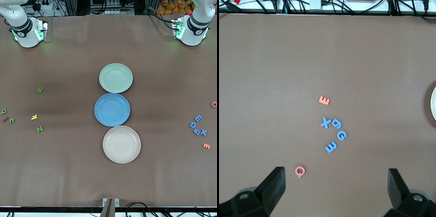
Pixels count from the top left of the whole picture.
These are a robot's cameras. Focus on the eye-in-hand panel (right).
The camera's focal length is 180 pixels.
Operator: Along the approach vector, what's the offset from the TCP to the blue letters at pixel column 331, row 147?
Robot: ~41.8 cm.
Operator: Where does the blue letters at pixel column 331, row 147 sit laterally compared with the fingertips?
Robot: Left by 4.6 cm.
